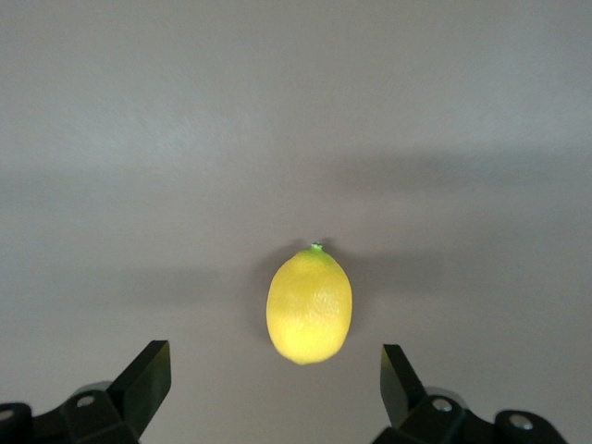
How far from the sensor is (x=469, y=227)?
0.272 m

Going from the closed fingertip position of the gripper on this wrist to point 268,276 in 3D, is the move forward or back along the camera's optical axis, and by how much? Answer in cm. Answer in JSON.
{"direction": "forward", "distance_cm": 11.7}

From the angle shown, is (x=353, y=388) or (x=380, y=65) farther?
(x=353, y=388)

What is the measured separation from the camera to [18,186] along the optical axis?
27.1 cm

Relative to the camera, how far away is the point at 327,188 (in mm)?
268

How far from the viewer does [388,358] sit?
138mm

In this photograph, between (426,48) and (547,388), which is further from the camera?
(547,388)

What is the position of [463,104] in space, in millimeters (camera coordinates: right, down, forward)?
(117, -86, 253)

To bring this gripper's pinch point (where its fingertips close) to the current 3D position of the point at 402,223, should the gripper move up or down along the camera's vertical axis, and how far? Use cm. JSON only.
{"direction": "up", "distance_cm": 6.4}

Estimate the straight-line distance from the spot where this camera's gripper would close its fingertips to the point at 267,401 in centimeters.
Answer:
16.7

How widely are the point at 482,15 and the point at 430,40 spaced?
37mm

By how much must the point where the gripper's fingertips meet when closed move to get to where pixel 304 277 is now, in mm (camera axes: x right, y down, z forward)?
(14, -29, 67)

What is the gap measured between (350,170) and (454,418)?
191 mm

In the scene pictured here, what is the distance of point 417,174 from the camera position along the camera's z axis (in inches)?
10.40

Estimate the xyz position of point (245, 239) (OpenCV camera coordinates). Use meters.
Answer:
(-0.041, 0.010, 0.278)

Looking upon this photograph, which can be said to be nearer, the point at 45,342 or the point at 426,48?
the point at 426,48

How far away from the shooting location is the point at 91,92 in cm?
25.8

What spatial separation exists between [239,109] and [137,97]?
7.4cm

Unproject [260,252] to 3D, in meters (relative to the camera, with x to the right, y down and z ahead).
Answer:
(-0.030, 0.020, 0.279)

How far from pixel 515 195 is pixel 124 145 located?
0.294 metres

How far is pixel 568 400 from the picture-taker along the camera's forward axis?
29.5 cm

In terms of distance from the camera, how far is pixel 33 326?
0.294 metres

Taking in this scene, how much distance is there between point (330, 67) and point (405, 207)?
0.376 ft

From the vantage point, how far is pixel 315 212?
10.71 inches

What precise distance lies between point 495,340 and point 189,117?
29.7 cm
